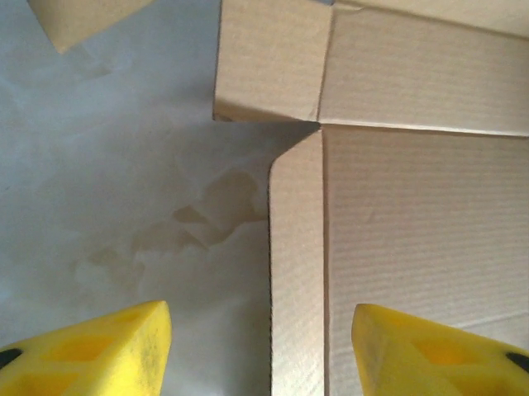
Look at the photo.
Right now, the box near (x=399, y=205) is 9.9 centimetres from the gripper tips.
